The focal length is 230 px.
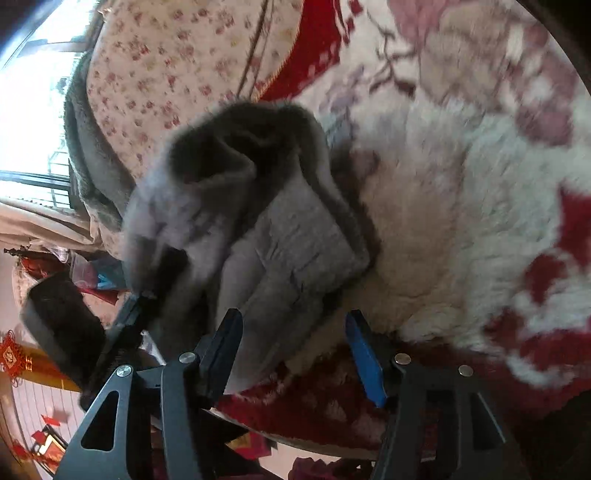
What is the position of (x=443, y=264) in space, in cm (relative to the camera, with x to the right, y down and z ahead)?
(7.3, 0.5, 9.3)

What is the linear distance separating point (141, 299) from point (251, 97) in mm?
400

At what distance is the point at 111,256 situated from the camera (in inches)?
42.89

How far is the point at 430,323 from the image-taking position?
0.091m

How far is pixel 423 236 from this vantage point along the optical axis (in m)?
0.103

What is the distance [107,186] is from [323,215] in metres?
0.801

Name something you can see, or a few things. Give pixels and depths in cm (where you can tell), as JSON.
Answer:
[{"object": "pants", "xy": [259, 222], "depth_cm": 13.1}, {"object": "bright window", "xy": [30, 111]}]

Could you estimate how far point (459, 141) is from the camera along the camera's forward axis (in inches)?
3.58

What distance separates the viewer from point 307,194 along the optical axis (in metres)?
0.119

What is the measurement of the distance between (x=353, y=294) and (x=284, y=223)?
57mm

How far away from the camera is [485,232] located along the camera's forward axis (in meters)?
0.077

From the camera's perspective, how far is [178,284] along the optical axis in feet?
0.481

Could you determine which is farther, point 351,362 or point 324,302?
point 324,302

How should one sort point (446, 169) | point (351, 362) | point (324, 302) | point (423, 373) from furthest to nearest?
point (324, 302) → point (351, 362) → point (446, 169) → point (423, 373)

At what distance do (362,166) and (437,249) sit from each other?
0.074 m

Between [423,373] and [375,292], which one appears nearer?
[423,373]

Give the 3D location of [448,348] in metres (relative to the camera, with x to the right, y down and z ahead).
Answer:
(0.073, 0.044, 0.081)

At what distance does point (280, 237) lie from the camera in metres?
0.127
